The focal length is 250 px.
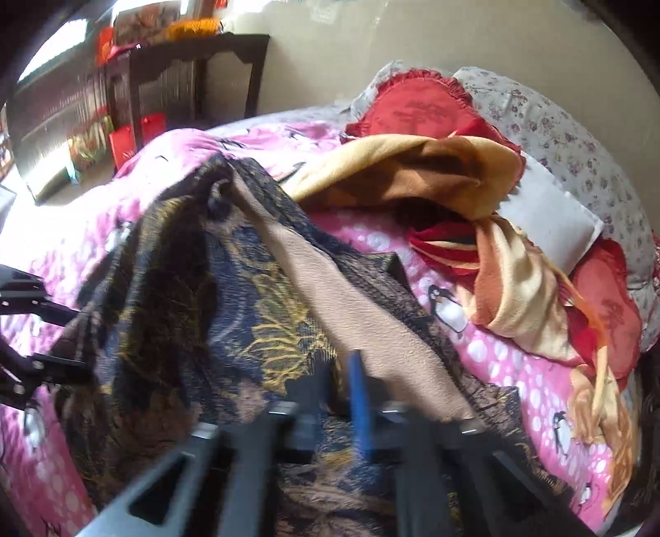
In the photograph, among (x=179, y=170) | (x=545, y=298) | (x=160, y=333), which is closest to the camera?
(x=160, y=333)

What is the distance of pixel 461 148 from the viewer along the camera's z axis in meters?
0.17

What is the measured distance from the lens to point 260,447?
6.1cm

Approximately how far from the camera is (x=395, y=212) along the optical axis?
22.1cm

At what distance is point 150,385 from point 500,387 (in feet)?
0.79

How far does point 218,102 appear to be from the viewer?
1410 mm

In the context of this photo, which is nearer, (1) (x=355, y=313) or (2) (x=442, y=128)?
(1) (x=355, y=313)

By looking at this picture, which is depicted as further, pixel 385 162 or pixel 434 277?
pixel 434 277

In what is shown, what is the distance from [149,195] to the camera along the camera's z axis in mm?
227

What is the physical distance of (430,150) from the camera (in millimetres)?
172

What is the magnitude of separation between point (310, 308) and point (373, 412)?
0.08m

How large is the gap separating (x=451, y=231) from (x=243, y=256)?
170mm

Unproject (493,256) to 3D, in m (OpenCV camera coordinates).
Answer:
(0.139, -0.031, 0.185)

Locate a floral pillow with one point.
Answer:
[556, 123]

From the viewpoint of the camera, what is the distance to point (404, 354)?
0.427 feet

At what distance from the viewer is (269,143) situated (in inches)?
14.73

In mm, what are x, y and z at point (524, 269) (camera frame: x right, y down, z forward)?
(174, -21, 182)
